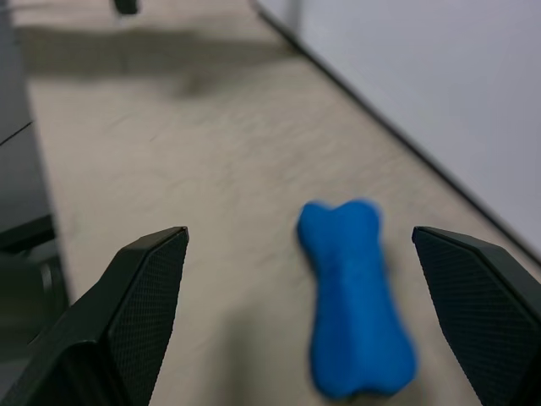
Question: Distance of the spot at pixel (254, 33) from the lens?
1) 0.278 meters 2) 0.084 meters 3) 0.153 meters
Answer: 1

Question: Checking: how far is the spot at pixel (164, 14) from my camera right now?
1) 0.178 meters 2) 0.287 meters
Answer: 2

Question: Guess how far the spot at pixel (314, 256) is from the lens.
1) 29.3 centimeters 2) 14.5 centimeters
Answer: 2

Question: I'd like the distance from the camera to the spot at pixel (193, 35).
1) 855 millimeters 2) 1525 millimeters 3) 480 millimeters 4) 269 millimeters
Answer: 4

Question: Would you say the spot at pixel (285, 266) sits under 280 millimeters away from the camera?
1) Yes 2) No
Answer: 1

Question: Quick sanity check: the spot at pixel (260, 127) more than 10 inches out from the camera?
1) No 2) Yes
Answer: 1

